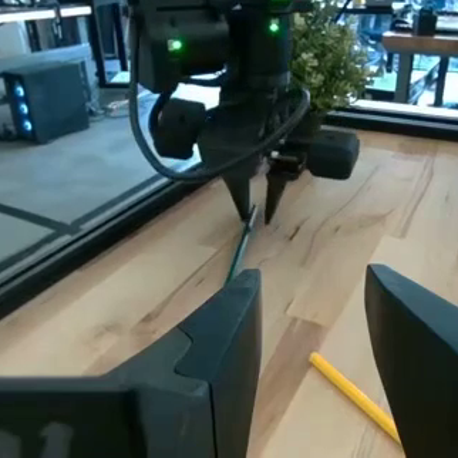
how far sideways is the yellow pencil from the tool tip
4.8 cm to the right to line up with the yellow pencil.

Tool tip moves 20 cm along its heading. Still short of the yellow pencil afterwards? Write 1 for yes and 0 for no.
0

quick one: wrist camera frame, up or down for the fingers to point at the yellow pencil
The gripper should go down.

